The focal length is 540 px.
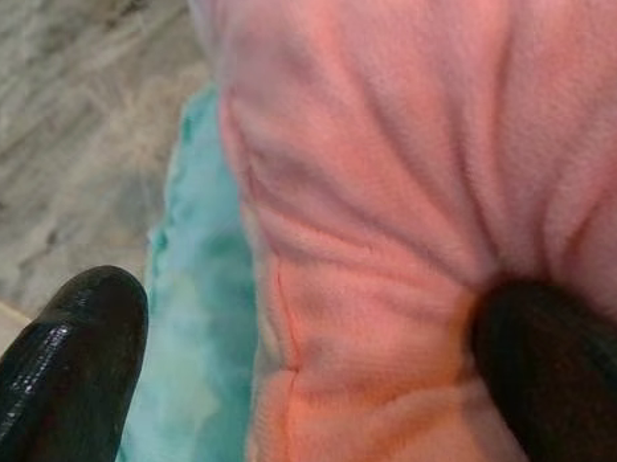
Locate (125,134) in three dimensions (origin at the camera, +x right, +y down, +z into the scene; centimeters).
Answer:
(-24.7, -13.0, 72.1)

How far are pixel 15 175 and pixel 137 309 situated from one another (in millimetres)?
664

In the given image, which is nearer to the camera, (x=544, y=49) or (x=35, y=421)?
(x=35, y=421)

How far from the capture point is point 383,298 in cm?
9.6

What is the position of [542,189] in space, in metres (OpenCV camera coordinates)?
(0.037, -0.006, 0.087)

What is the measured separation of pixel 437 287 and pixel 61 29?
36.46 inches

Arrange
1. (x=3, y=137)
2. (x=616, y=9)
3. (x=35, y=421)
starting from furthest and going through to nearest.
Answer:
(x=3, y=137)
(x=616, y=9)
(x=35, y=421)

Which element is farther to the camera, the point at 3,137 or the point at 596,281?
the point at 3,137

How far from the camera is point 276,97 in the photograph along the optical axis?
9.5 cm

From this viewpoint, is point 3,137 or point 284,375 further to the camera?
point 3,137

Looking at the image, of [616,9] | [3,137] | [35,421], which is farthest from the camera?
[3,137]

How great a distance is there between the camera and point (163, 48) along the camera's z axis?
846 millimetres

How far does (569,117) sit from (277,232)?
5.2 cm

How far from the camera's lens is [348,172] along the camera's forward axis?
93 mm

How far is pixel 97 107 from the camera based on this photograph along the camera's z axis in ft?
2.469

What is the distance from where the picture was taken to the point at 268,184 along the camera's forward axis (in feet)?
0.332

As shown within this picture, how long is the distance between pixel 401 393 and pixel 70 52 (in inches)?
34.57

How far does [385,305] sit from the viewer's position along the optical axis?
3.77 inches

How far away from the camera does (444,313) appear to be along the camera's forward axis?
3.89 inches

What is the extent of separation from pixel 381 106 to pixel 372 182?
1.3 cm

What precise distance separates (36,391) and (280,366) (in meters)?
0.043

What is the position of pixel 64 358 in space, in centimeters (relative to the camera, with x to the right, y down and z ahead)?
(-3.1, 1.6, 6.7)

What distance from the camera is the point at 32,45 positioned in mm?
828
